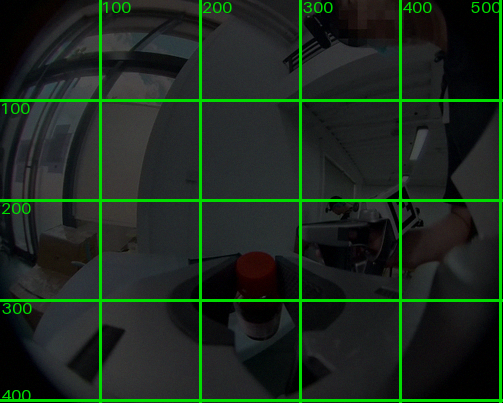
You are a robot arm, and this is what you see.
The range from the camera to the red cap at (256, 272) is 0.082 meters.
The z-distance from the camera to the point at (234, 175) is 1.029 meters.
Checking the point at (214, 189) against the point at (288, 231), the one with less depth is the point at (214, 189).
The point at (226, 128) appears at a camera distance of 0.956 meters.
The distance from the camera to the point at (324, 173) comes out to 1.901 meters.
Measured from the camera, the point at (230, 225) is 1.031 meters away.
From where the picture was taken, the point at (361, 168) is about 3.108 meters away.
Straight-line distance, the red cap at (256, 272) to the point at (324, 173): 2.284 meters.
